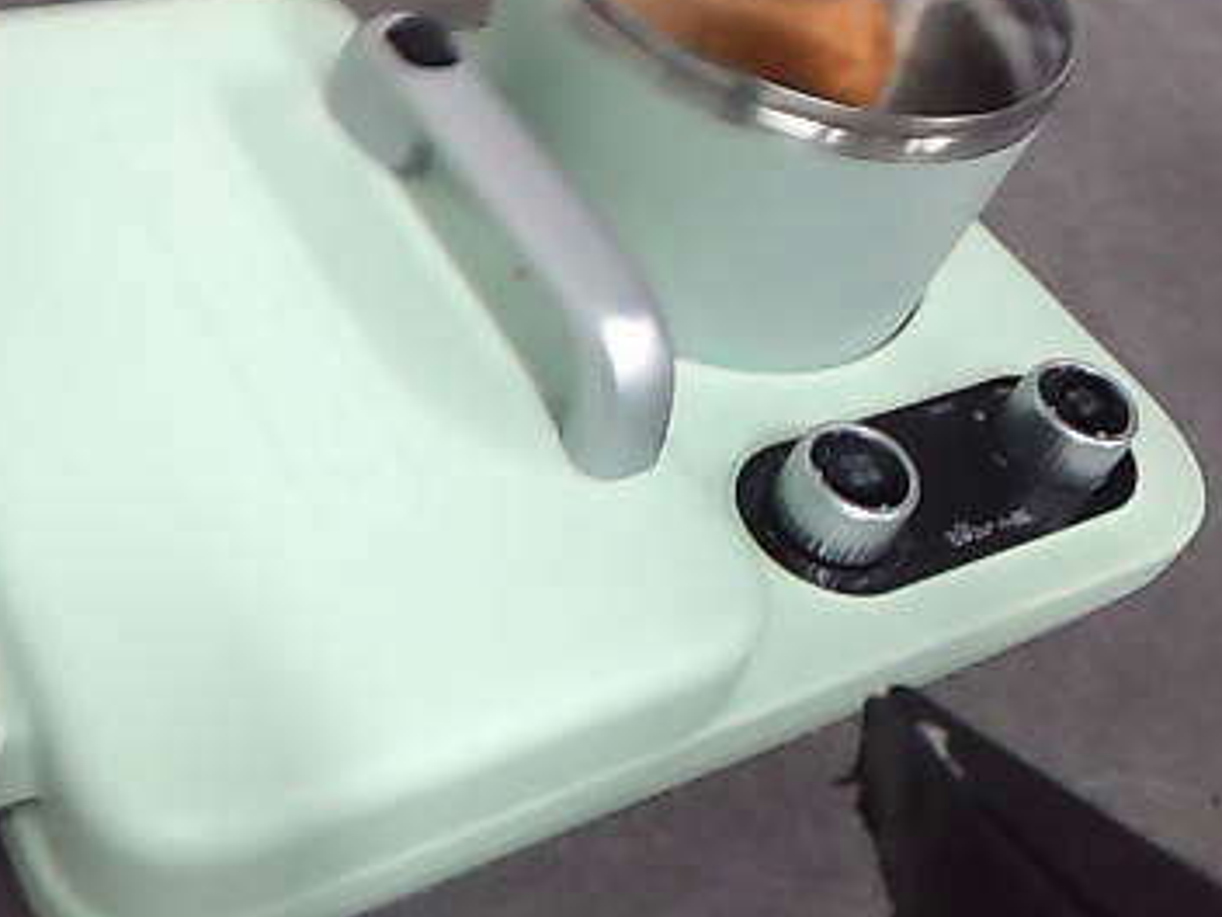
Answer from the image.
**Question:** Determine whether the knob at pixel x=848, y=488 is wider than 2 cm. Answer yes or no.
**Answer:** yes

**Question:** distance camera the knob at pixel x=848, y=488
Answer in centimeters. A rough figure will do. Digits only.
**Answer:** 40

